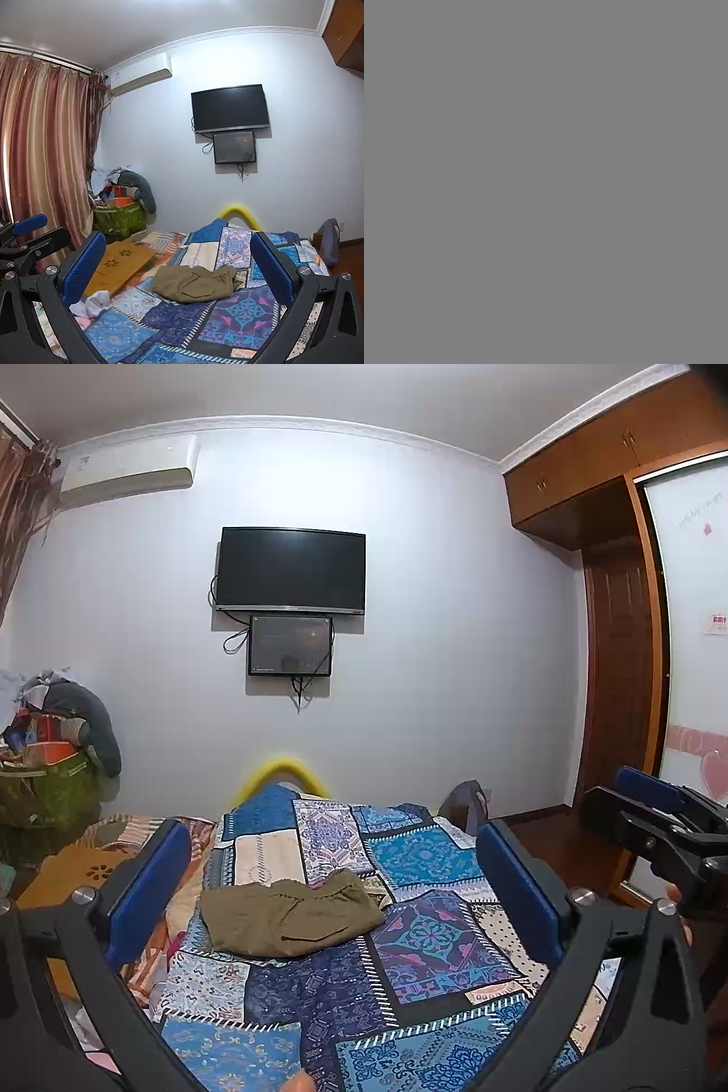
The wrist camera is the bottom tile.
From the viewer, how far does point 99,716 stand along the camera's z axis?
4.250 ft

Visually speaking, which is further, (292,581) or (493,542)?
(493,542)

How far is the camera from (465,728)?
6.508 feet

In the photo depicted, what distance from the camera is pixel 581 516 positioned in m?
1.511

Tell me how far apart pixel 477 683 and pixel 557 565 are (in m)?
1.220

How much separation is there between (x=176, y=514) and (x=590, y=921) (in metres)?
2.030

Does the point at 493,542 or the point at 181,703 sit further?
the point at 493,542

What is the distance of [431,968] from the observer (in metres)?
0.396

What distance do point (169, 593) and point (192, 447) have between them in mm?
879

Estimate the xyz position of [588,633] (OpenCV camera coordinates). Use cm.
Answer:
(169.3, -69.0, 211.0)

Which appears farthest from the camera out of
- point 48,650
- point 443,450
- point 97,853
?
point 443,450

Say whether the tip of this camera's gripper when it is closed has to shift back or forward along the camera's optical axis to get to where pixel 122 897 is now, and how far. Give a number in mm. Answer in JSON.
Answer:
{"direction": "back", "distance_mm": 61}

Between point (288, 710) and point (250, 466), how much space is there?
1.400 metres

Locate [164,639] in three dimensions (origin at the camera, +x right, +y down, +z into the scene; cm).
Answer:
(-97.8, -43.9, 145.6)

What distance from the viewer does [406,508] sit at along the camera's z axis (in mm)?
1691

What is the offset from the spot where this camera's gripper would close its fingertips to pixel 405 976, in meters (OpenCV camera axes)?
(0.077, 0.308, 0.250)

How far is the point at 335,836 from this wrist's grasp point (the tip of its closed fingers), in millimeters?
793

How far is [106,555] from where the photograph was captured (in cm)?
128.1

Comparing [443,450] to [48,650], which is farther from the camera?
[443,450]

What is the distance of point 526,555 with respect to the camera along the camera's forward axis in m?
1.971

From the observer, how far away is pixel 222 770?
1.626 meters

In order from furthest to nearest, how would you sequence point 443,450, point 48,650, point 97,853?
point 443,450 → point 48,650 → point 97,853

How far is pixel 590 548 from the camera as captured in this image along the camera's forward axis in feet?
6.332

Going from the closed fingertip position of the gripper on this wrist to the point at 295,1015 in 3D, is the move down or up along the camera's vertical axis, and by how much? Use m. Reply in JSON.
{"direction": "down", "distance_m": 0.363}

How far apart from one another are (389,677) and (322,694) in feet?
1.202

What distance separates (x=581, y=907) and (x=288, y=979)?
0.520 m

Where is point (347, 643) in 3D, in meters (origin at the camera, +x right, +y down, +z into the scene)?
(-0.083, -0.431, 1.713)
